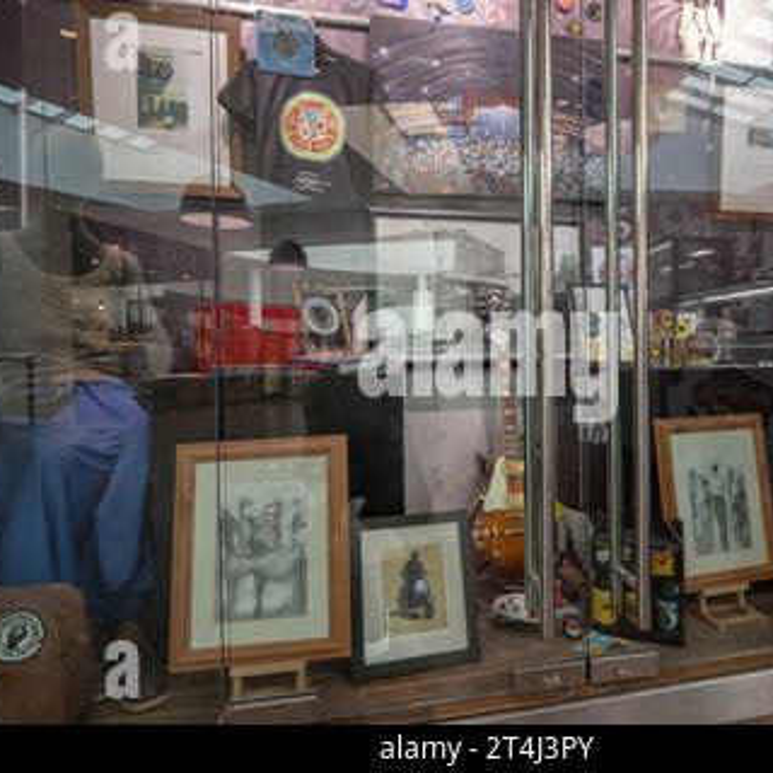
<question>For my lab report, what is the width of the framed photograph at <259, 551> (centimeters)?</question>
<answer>Somewhere near 47.9 centimeters.</answer>
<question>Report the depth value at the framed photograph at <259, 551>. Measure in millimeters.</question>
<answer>About 1935 millimeters from the camera.</answer>
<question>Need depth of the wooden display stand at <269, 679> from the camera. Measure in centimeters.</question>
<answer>Close to 187.2 centimeters.</answer>
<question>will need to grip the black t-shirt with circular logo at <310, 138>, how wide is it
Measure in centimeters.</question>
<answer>53.6 centimeters, roughly.</answer>
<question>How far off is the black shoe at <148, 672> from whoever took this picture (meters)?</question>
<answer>The black shoe at <148, 672> sits about 1.853 meters away.</answer>
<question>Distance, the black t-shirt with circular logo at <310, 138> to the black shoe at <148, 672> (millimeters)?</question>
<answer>Somewhere around 1679 millimeters.</answer>
